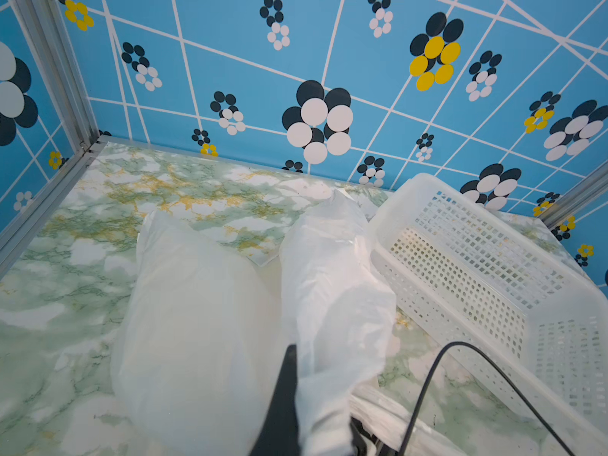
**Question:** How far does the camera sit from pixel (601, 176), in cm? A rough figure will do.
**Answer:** About 65 cm.

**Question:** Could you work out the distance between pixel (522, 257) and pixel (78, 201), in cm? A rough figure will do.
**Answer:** About 76 cm.

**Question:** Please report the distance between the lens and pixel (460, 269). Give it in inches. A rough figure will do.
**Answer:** About 21 in.

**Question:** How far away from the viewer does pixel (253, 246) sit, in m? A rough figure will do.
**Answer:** About 0.43 m.

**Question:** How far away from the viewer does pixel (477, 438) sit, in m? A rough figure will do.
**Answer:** About 0.35 m.

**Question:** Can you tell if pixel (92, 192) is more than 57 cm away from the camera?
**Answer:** No.

